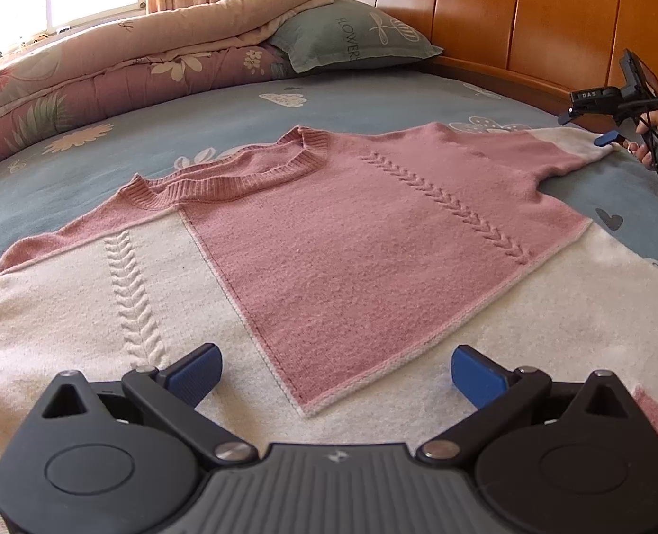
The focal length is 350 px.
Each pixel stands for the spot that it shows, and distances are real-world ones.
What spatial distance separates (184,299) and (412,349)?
0.124 meters

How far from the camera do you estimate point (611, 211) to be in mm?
279

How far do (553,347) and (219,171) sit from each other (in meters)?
0.308

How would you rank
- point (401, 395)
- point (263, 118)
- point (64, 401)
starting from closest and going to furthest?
point (64, 401) → point (401, 395) → point (263, 118)

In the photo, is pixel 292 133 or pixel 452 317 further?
pixel 292 133

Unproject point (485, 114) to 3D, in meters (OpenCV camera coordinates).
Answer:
(0.280, -0.274, 0.545)

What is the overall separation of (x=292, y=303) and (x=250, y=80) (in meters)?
0.744

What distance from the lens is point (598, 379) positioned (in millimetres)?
74

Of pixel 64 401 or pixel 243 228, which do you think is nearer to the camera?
pixel 64 401

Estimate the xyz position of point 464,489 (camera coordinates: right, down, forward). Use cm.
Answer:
(2.2, 3.7, 4.7)

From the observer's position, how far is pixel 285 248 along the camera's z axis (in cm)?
22.1

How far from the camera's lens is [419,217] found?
0.808ft

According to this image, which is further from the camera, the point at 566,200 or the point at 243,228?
the point at 566,200

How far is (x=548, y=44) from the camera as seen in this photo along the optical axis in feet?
1.860

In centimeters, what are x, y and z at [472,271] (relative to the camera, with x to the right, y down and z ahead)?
(8.6, 0.3, 20.0)

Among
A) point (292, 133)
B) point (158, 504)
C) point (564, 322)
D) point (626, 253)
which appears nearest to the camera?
point (158, 504)

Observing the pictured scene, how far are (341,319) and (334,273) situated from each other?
3.5 cm

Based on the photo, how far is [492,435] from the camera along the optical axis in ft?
0.206

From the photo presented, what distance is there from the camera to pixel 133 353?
0.155 metres

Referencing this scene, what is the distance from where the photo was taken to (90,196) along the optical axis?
0.300m

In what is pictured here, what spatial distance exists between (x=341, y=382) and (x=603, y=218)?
308mm

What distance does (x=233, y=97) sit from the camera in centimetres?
60.5

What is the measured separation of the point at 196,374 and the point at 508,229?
22.7 centimetres
